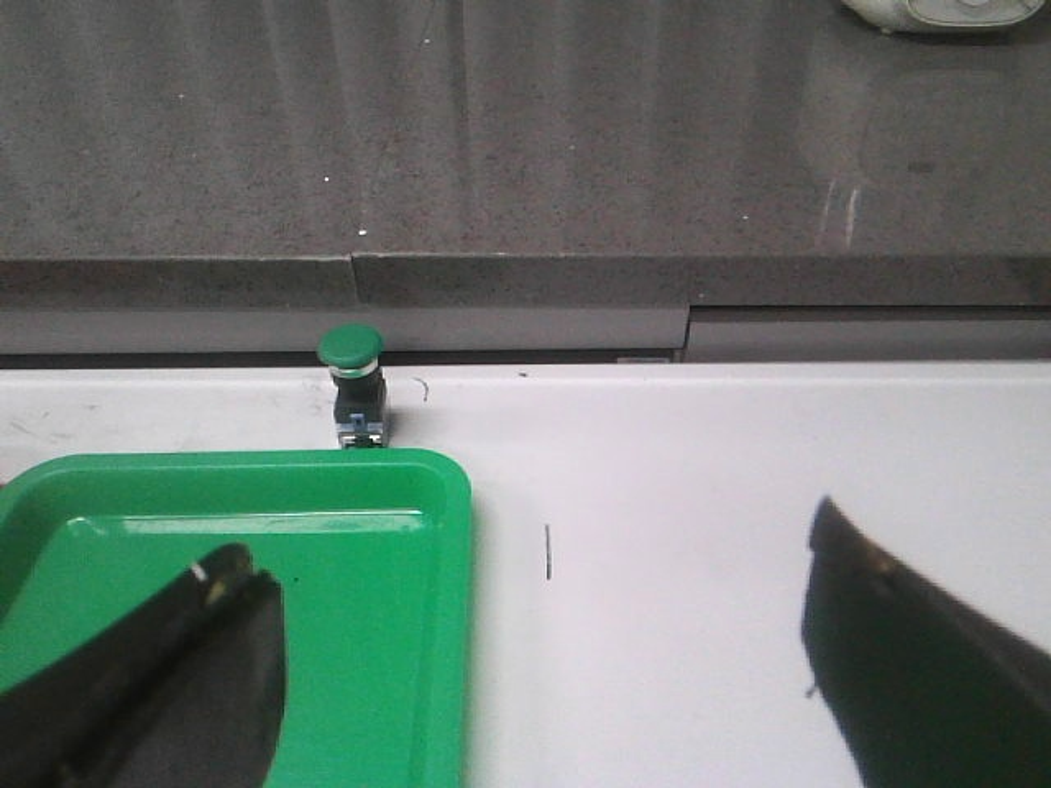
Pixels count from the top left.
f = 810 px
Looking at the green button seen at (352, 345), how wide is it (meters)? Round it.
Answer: 0.04 m
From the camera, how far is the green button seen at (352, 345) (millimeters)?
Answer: 479 mm
